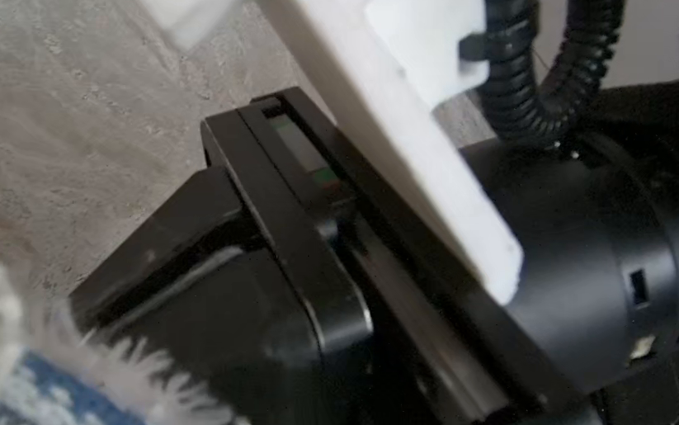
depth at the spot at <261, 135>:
12.0 centimeters
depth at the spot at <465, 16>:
9.0 centimeters
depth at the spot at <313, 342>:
8.4 centimeters
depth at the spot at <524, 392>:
7.8 centimeters
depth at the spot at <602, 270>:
11.3 centimeters
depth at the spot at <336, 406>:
9.3 centimeters
